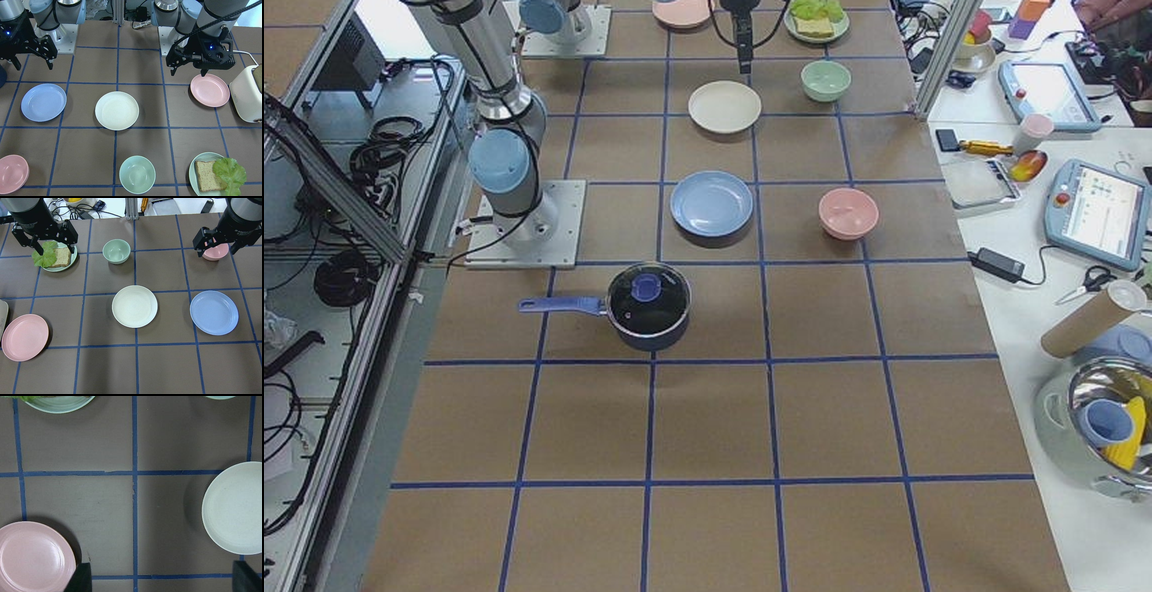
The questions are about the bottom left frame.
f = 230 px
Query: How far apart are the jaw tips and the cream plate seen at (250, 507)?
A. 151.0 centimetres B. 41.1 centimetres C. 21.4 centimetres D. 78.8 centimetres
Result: B. 41.1 centimetres
